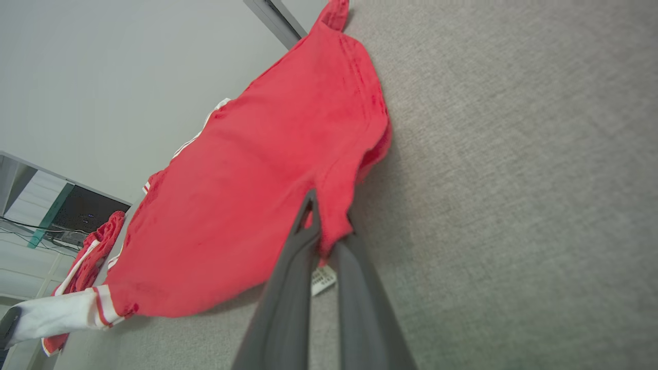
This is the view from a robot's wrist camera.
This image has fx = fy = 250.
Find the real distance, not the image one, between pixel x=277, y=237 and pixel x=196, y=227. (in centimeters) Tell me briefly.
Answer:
Close to 12.2 centimeters.
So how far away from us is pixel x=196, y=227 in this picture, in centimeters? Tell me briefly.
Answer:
Around 23.7 centimeters.
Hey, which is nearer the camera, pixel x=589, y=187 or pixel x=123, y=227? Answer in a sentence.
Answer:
That would be pixel x=589, y=187.
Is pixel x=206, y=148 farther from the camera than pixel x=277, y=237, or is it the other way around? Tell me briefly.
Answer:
Looks like pixel x=206, y=148.
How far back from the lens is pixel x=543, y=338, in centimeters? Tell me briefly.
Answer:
8.1 centimeters, roughly.
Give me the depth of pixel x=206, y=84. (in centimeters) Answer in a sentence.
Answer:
I'd say 69.5 centimeters.
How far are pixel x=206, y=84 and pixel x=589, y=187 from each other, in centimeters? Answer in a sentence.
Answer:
I get 79.5 centimeters.
